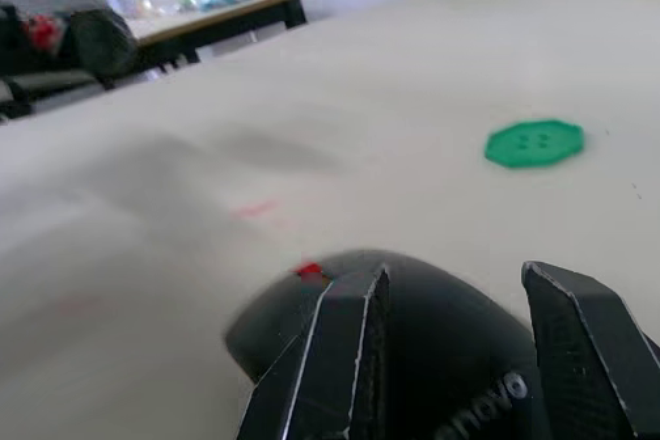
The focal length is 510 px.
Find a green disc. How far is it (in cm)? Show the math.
Position in the image: (541, 143)
Opposite edges: (486, 149), (583, 138)
Span in pixels = √((583 - 486)² + (149 - 138)²) = 98 px
Physical span ≈ 4.4 cm
Depth = focal length × physical span / span in pixels = 510 × 4.4 / 98 = 22.9 cm
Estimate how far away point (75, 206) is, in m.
0.30
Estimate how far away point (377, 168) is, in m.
0.26
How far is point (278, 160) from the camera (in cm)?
29.5
